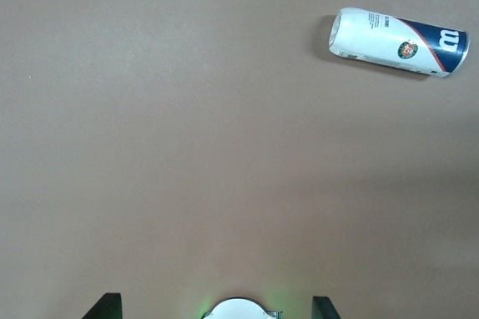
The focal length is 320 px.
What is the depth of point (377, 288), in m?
0.76
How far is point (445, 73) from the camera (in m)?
0.55
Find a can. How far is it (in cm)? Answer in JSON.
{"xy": [367, 36], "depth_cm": 52.1}
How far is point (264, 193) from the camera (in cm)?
69.4
